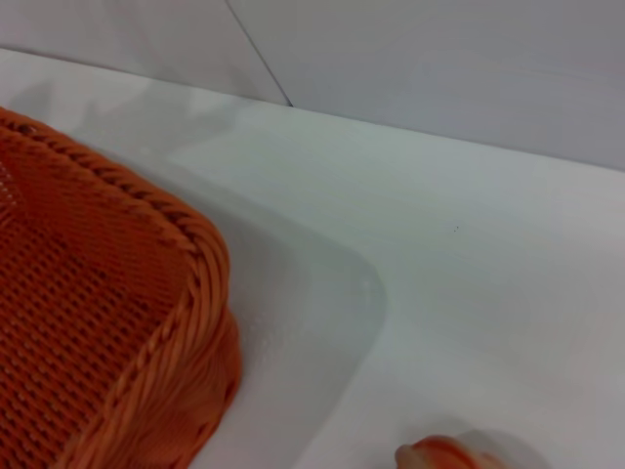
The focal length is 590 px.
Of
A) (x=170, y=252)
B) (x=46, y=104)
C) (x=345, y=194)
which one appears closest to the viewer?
(x=170, y=252)

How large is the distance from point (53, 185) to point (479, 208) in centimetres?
21.6

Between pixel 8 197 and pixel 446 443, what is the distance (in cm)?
31.0

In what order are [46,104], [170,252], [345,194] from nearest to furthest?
[170,252]
[345,194]
[46,104]

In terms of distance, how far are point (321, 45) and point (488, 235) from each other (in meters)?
0.125

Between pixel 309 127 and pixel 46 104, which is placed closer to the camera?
pixel 309 127

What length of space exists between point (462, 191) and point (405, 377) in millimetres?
97

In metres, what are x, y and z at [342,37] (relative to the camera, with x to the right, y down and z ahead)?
(0.011, -0.094, 0.283)

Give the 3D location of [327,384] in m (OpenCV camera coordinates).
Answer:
(0.004, 0.066, 0.261)

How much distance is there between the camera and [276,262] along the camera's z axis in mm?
309

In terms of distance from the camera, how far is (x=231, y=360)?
9.56 inches

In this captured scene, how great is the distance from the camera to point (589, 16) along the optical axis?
203 mm

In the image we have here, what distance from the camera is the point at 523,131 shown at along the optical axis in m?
0.274

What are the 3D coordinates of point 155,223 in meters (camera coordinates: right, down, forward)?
(-0.060, -0.005, 0.219)

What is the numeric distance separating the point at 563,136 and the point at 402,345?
116 millimetres

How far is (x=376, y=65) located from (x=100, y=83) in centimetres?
27.6

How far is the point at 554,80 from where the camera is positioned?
23.7cm

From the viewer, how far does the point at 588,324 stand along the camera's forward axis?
23.3 centimetres

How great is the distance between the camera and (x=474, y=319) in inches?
9.91

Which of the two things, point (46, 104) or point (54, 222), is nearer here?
point (54, 222)

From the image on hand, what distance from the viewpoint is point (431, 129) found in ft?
1.021

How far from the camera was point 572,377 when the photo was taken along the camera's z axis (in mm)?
225
